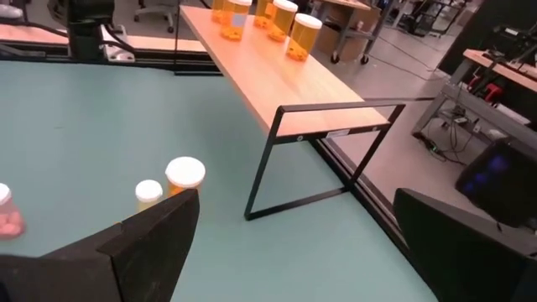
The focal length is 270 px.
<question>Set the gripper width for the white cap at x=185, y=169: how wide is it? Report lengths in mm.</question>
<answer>The white cap at x=185, y=169 is approximately 44 millimetres in width.</answer>
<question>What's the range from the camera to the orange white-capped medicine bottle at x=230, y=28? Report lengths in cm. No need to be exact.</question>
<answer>The range from the camera to the orange white-capped medicine bottle at x=230, y=28 is 46 centimetres.</answer>
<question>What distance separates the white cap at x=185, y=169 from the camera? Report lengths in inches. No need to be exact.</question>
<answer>The distance between the lens and the white cap at x=185, y=169 is 13 inches.</answer>
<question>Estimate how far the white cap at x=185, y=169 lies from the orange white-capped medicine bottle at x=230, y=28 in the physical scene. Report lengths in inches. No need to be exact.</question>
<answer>The vector from the orange white-capped medicine bottle at x=230, y=28 to the white cap at x=185, y=169 has a length of 11 inches.</answer>
